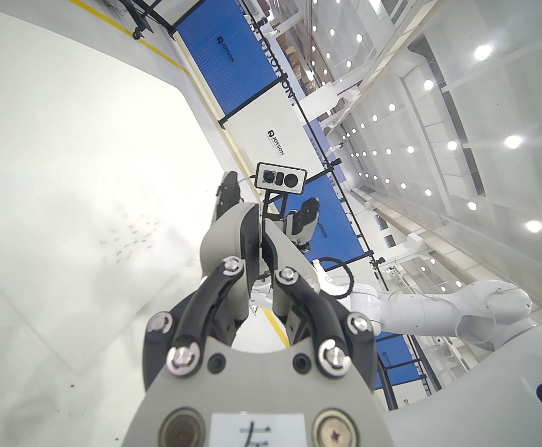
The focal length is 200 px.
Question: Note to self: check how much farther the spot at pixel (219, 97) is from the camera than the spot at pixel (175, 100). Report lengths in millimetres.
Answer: Roughly 2291 mm

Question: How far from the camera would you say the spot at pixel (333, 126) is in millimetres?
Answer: Roughly 6713 mm

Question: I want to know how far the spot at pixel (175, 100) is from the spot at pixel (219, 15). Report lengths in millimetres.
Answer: Roughly 3072 mm

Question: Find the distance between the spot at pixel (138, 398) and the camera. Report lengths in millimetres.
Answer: Roughly 211 mm

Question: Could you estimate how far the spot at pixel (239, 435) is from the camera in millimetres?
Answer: Roughly 46 mm

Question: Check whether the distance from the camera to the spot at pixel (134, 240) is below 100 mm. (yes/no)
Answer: No

